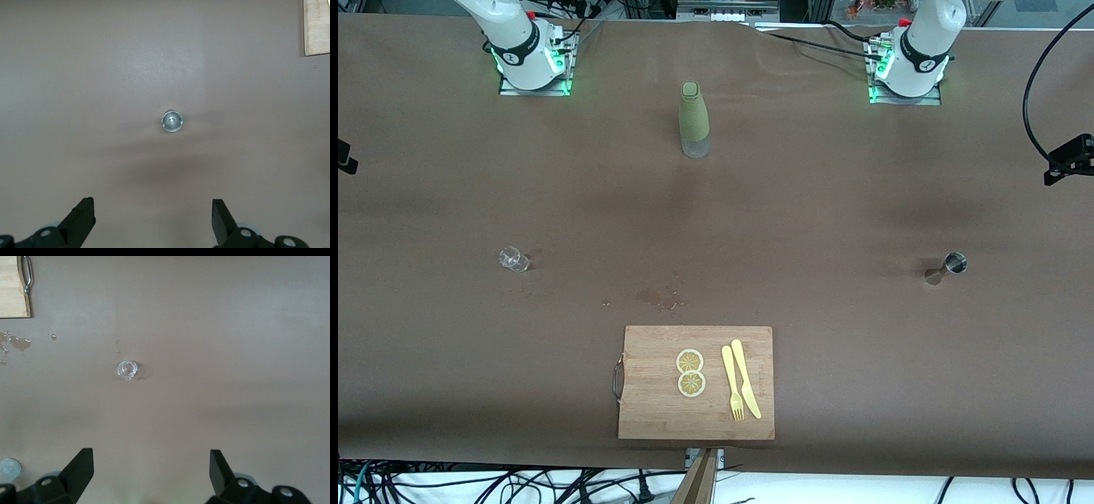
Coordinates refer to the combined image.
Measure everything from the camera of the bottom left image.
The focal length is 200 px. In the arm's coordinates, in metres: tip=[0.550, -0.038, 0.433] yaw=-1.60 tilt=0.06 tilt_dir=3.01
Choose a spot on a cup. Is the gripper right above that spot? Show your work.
Cup: at (127, 369)
Spot straight below the gripper: (162, 375)
Offset right in the picture ≈ -0.102 m
Offset up in the picture ≈ 0.019 m
Picture right, in the arm's axes = (cos(yaw), sin(yaw)) = (cos(-1.60), sin(-1.60)) = (-0.029, -1.000)
Picture up, in the arm's axes = (-sin(yaw), cos(yaw)) = (1.000, -0.029)
Move = offset right × picture right + offset up × picture up = -0.102 × (-0.029, -1.000) + 0.019 × (1.000, -0.029) = (0.022, 0.101) m
Goal = tip + move = (0.550, -0.038) + (0.022, 0.101) = (0.572, 0.063) m
Length of the move = √(0.022² + 0.101²) = 0.103 m
Lined up (within 0.02 m)? 0.103 ≥ 0.02, so no
